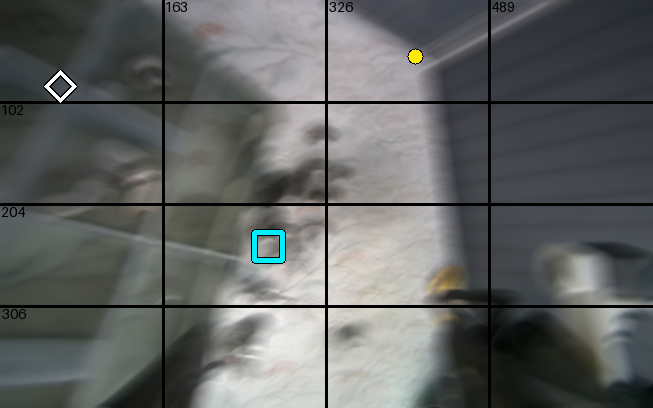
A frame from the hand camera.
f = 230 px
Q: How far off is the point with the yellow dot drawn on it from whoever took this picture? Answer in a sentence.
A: Along the camera's viewing axis, the point with the yellow dot drawn on it is 57.6 cm out.
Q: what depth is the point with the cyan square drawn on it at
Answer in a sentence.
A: The camera is separated from the point with the cyan square drawn on it by 27.2 cm.
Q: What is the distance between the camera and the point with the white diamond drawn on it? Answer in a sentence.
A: The point with the white diamond drawn on it has a depth from the camera of 13.2 cm.
